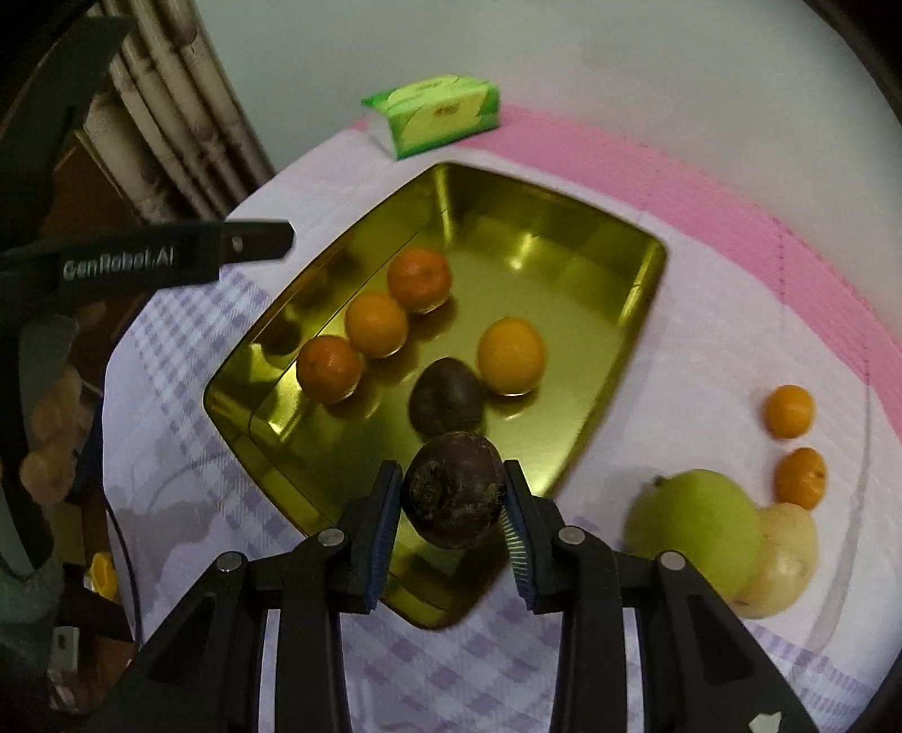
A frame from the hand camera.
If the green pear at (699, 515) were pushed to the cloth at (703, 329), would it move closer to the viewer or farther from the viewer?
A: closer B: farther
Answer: B: farther
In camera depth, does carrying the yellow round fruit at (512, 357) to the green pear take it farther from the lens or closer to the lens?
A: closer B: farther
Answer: A: closer
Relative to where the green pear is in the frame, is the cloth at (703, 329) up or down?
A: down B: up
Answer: B: up
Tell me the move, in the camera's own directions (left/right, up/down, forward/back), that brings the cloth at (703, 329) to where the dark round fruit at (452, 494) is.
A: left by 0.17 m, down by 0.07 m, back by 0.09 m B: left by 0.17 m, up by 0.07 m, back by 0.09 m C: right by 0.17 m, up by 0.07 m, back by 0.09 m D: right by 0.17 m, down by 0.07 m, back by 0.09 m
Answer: A: left by 0.17 m, down by 0.07 m, back by 0.09 m
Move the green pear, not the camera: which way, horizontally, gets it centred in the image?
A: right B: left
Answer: B: left
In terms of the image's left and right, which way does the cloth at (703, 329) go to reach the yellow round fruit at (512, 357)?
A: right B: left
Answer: B: left
